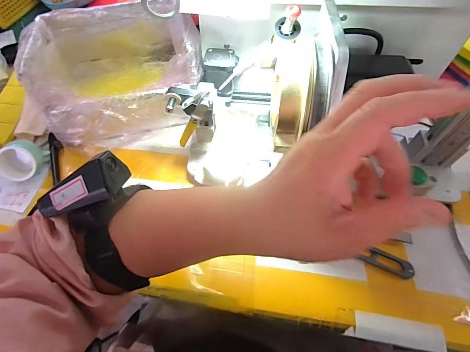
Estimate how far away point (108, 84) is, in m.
0.371
